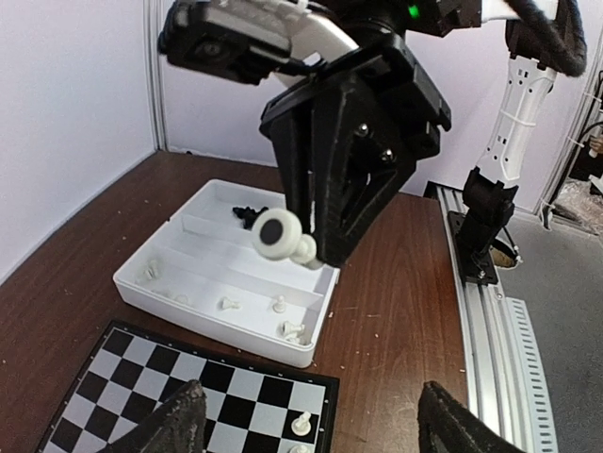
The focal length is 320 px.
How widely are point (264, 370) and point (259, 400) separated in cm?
3.6

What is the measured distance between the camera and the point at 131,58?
588mm

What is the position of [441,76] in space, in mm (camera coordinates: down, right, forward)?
(-331, 274, 569)

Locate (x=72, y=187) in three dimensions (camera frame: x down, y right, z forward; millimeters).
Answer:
(-98, -485, 518)

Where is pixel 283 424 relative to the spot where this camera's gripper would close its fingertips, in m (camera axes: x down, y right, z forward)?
(0.126, -0.027, 0.172)

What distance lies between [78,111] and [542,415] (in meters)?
0.91

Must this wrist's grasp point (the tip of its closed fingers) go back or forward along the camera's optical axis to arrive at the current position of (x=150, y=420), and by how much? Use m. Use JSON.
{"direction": "back", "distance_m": 0.028}

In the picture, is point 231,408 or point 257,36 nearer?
point 257,36

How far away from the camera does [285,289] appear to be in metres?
0.40

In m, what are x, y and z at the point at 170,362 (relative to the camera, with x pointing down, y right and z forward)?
(0.137, -0.151, 0.301)

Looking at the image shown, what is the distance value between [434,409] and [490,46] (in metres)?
0.69

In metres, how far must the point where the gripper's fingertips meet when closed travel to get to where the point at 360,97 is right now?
0.13

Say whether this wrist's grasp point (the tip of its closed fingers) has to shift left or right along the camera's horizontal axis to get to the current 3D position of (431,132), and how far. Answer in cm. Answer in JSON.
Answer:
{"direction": "right", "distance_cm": 6.4}

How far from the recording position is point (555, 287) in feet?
1.51

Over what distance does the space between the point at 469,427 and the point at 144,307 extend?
1.287 feet

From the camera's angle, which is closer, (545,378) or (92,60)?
(545,378)

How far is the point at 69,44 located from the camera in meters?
0.41

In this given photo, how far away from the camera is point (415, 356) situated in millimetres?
355

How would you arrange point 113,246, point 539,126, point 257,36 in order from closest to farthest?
point 257,36, point 113,246, point 539,126

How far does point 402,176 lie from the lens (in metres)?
0.16

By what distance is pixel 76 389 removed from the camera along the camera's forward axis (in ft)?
0.82

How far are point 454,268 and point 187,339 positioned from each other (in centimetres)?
41.6

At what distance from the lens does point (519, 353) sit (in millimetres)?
353

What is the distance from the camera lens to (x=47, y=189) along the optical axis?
45.5 centimetres

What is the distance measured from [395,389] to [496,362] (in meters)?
0.15

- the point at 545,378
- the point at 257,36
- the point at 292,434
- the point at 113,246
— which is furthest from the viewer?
the point at 113,246

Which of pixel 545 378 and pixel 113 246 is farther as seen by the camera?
pixel 113 246
